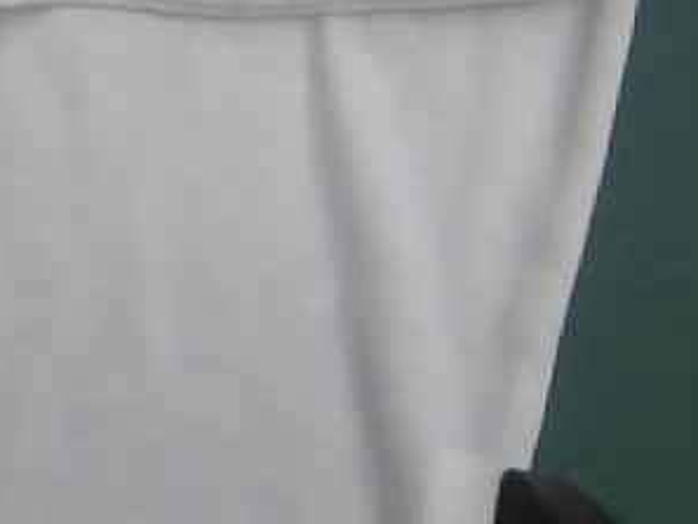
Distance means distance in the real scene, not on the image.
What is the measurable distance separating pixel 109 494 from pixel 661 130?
16.1 cm

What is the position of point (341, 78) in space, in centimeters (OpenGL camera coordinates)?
(-0.2, 4.6, -29.0)

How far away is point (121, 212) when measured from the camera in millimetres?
283

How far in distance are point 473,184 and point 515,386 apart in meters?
0.050

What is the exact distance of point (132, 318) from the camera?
282 mm

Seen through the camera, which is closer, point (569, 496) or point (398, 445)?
point (569, 496)

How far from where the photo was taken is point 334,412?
0.285 metres

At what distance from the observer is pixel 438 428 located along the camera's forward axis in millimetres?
286

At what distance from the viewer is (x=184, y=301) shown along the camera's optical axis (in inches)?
11.17

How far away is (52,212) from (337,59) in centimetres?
8.0

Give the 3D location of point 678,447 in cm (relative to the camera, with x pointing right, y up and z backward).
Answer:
(7.7, -4.4, -29.2)

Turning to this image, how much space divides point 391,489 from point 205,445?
0.046 m

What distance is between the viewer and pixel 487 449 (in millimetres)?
286

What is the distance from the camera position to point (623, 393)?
291mm

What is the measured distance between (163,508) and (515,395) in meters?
0.090

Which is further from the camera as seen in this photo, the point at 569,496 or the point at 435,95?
the point at 435,95

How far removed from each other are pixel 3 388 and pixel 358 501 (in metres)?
0.091

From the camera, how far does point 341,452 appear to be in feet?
0.934

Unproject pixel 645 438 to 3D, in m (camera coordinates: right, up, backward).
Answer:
(0.070, -0.042, -0.291)

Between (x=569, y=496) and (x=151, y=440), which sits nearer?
(x=569, y=496)

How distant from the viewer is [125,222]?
0.283 metres
